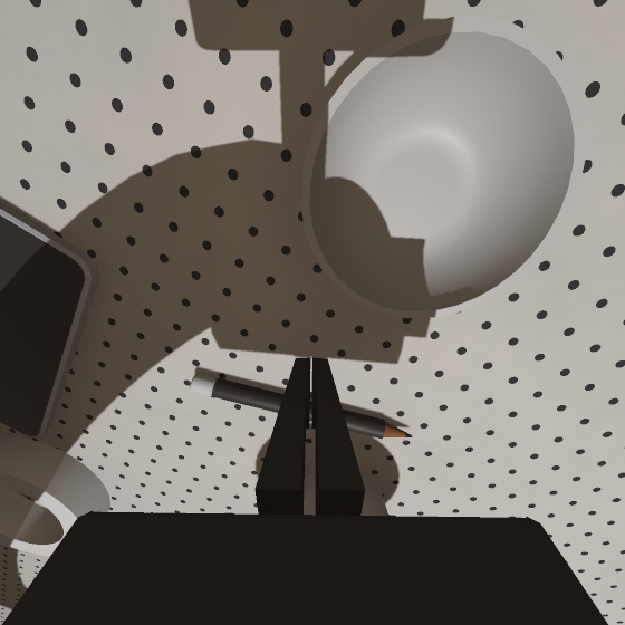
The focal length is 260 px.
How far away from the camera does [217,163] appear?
0.109 meters

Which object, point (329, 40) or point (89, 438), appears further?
point (89, 438)

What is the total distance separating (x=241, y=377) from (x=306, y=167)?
118 mm

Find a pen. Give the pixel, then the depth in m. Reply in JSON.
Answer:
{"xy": [273, 403], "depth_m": 0.147}

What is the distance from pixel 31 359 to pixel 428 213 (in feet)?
0.751

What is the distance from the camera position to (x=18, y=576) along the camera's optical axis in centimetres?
30.0

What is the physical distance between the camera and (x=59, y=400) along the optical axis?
17.3 centimetres

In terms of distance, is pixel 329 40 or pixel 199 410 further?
pixel 199 410

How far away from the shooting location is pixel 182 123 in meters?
0.105

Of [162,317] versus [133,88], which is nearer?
[133,88]

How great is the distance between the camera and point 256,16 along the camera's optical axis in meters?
0.090

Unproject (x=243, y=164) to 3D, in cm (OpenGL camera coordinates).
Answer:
(-2.9, 6.2, -10.9)

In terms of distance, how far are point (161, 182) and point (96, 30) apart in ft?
0.170

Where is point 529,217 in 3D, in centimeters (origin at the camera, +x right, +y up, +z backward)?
(7.5, 3.3, -9.0)

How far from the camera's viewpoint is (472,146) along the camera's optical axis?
0.310ft

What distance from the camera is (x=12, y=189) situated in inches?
4.79

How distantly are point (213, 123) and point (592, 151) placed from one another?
0.145m

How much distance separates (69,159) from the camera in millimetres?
114
